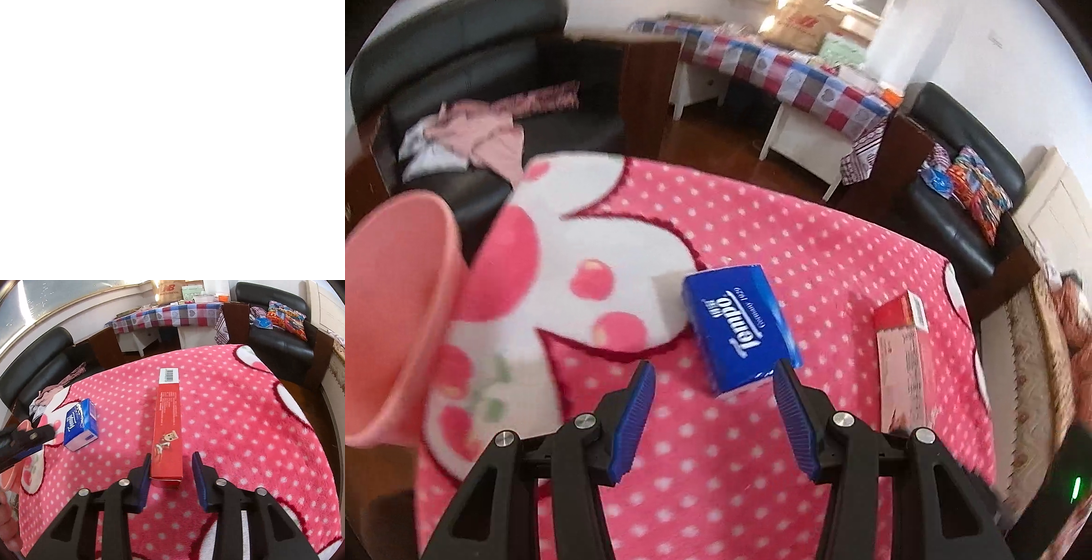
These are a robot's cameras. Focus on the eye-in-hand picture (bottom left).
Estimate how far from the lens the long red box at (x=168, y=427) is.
11.4 centimetres
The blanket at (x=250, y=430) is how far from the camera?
14.0 centimetres
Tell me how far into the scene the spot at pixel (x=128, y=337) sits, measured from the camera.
129.3 centimetres
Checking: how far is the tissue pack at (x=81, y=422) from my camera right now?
16.1 centimetres
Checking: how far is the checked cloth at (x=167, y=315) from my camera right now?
92.1 centimetres
